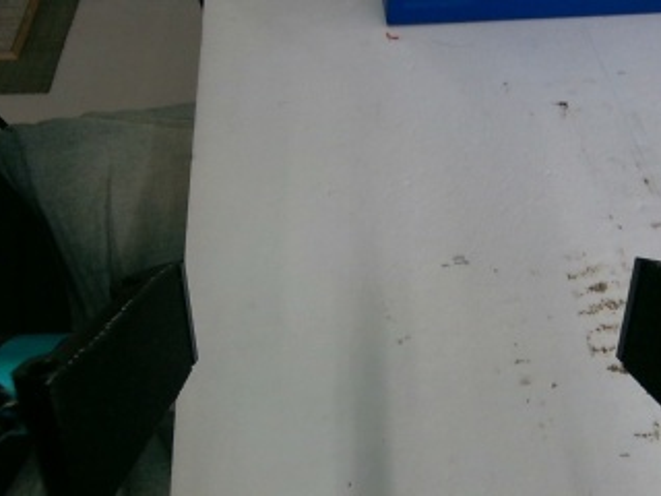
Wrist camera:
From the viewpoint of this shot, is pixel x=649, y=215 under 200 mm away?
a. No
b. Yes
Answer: a
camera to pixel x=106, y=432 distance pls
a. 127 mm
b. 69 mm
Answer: b
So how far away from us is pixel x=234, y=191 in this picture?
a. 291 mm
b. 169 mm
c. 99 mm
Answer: a
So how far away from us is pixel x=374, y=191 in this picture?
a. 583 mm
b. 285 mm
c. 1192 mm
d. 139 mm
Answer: b
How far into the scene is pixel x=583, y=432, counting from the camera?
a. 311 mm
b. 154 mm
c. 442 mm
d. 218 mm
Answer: d
